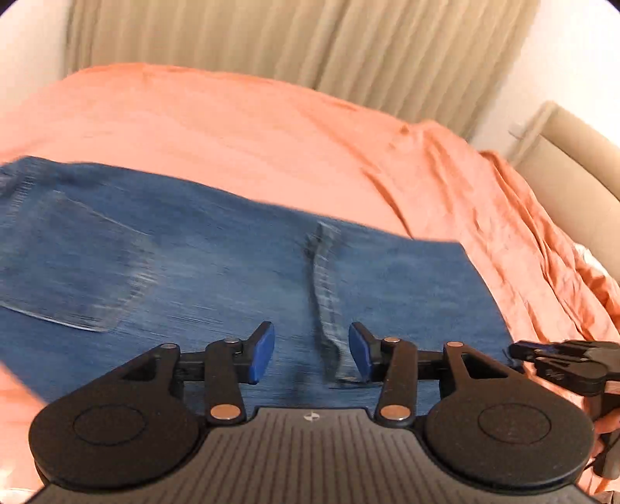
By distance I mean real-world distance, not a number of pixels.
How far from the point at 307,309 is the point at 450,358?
176mm

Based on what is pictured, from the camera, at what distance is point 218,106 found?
1.658 ft

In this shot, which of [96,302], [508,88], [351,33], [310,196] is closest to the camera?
[96,302]

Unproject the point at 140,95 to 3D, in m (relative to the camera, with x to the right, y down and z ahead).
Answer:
(-0.347, -0.333, 0.449)

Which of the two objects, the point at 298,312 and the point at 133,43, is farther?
the point at 133,43

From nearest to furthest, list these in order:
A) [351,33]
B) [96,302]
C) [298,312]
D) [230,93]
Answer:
1. [96,302]
2. [298,312]
3. [230,93]
4. [351,33]

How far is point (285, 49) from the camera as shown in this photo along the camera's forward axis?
3.533 feet

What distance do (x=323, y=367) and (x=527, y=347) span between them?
24.6cm

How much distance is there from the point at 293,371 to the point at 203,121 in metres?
0.430

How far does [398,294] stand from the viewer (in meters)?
0.295

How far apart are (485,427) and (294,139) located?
519 mm

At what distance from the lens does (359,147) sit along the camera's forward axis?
563 mm

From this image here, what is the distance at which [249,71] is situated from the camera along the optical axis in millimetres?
1118

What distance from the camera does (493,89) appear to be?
1356 mm

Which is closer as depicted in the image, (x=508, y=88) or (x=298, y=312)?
(x=298, y=312)

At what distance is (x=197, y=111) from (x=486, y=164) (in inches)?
32.17

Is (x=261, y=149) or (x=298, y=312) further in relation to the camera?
(x=261, y=149)

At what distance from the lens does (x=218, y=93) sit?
22.36 inches

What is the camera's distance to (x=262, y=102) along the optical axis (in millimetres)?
594

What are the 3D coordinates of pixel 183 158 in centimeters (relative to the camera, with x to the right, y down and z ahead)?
(-16.9, -13.3, 34.5)

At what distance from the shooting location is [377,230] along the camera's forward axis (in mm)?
356

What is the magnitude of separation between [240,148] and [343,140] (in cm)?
24.1

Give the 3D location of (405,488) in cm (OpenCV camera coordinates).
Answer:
(1.7, 4.1, 3.8)
